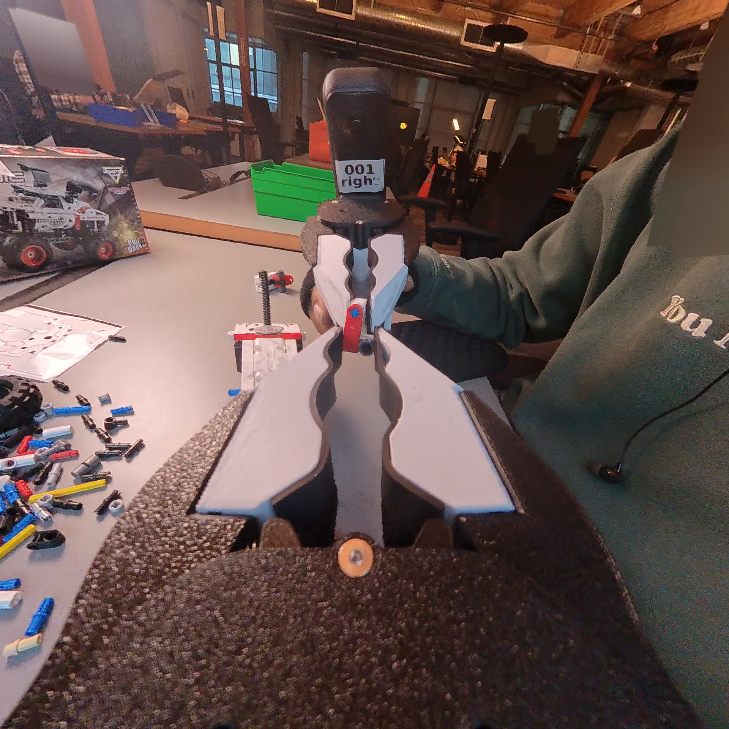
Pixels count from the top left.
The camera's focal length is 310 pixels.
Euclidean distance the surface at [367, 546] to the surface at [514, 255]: 46.2 centimeters.
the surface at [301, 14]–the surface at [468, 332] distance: 687.4 centimeters.
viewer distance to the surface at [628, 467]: 21.5 centimeters.
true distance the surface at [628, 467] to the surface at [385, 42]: 715.0 centimeters.
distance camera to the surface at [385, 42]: 498.9 centimeters.
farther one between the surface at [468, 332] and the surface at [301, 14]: The surface at [301, 14].
